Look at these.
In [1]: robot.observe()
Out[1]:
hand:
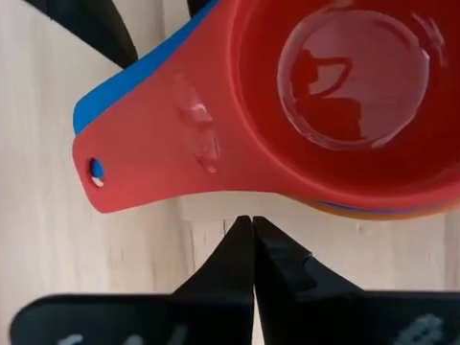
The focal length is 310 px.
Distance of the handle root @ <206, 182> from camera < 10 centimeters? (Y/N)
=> Y
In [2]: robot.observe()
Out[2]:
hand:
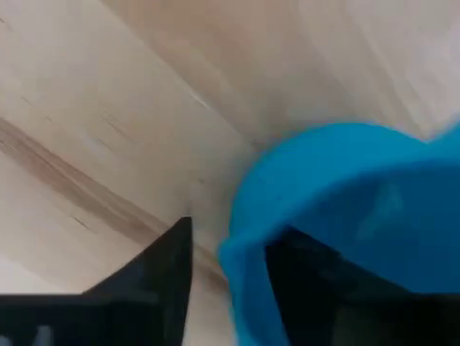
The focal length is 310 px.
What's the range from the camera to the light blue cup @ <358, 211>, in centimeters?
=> 11.7
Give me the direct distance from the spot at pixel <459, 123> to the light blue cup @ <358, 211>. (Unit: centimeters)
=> 4.3
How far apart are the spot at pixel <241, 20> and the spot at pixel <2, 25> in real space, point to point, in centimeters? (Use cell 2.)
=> 6.5
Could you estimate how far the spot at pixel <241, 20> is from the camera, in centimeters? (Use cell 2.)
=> 8.6
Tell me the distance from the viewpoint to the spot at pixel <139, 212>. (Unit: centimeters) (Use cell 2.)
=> 10.7
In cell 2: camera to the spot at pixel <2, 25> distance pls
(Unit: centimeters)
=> 7.7
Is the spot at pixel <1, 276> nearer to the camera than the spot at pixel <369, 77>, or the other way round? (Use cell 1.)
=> spot at pixel <369, 77>
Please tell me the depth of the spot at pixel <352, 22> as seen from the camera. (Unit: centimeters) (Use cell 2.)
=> 9.1
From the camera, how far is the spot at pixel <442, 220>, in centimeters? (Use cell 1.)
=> 12.4
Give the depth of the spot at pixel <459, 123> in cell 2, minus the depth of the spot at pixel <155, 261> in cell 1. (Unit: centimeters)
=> -4.5
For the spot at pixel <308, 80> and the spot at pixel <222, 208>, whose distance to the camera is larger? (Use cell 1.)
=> spot at pixel <222, 208>
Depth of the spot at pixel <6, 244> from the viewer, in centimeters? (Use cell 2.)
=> 10.5
